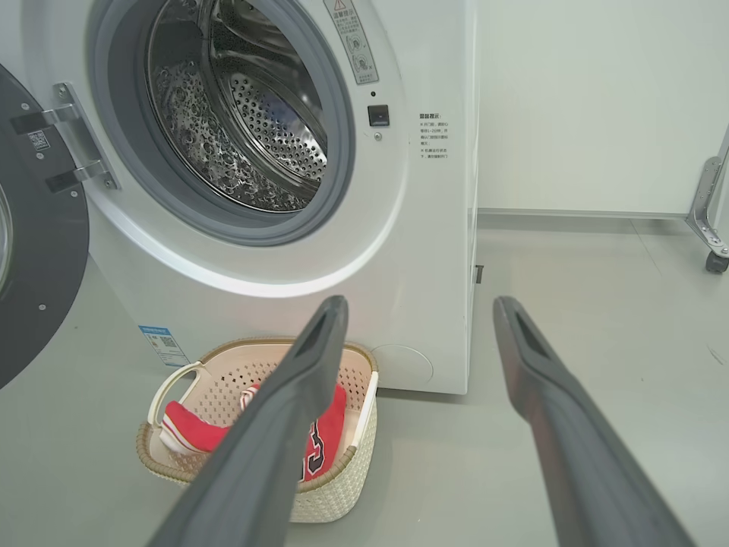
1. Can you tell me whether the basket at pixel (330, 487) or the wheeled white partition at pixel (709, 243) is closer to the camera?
The basket.
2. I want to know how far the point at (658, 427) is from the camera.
Around 0.50 metres.
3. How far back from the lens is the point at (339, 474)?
Around 0.39 metres.
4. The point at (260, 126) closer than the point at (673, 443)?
No.
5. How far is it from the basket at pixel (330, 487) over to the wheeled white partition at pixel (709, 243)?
Around 0.94 metres.
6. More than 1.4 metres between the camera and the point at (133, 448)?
No.
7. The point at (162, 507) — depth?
Around 0.53 metres.
